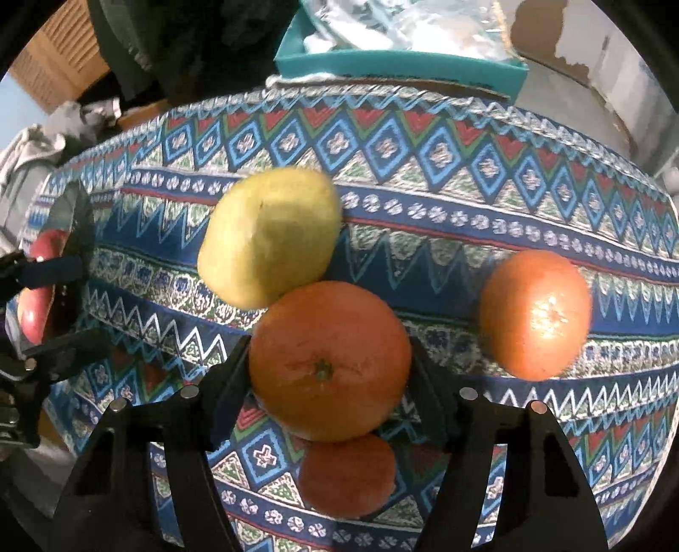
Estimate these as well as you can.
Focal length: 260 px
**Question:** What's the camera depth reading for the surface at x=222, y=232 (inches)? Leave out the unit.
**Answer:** 4.1

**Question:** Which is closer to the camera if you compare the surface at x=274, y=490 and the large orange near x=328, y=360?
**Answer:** large orange near x=328, y=360

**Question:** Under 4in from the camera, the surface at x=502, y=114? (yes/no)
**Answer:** No

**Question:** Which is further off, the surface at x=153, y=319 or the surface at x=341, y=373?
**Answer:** surface at x=153, y=319

